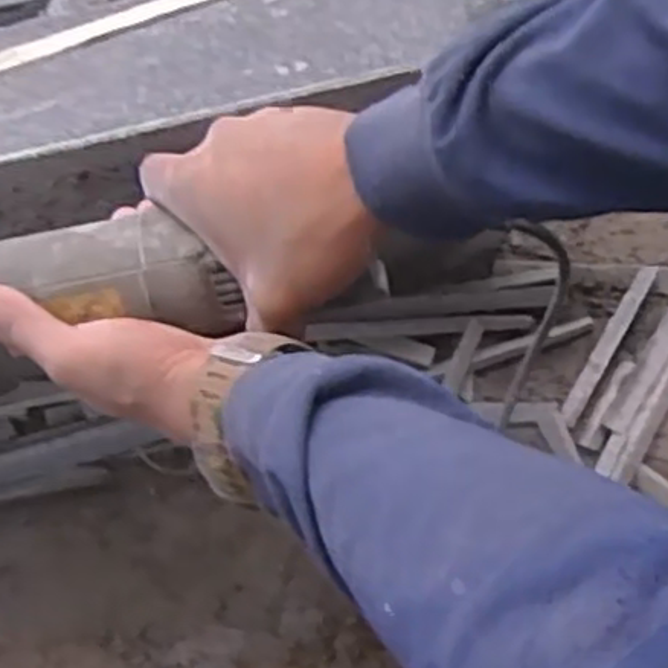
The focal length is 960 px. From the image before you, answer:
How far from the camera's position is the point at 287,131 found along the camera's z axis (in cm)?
41.3

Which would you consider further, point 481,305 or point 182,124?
point 481,305

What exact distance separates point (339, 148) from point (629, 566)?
8.11 inches

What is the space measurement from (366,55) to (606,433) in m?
0.285

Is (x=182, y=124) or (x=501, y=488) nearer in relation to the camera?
(x=501, y=488)

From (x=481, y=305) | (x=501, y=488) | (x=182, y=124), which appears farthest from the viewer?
(x=481, y=305)

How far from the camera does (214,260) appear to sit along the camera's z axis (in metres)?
0.435

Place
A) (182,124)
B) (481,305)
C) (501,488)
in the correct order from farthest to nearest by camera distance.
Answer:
(481,305), (182,124), (501,488)

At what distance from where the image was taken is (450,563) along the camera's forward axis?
26.9 cm

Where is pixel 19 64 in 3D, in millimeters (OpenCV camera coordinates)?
(-146, -124, 516)

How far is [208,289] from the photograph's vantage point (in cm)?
43.9

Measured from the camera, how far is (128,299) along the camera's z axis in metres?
0.438

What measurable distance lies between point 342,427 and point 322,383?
0.020m

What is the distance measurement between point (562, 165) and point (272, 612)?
14.76 inches

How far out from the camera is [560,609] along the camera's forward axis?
0.793 ft

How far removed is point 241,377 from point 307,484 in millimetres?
65

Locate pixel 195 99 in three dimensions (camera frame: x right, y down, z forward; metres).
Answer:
(-0.063, -0.109, 0.502)

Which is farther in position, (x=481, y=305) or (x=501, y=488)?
(x=481, y=305)

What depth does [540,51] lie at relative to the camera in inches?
13.60

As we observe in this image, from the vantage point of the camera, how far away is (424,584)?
27.3 centimetres

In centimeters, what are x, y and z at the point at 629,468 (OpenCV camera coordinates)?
(19.5, 8.8, 61.1)

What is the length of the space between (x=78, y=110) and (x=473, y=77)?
0.227 meters

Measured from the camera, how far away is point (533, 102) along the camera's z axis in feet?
1.114
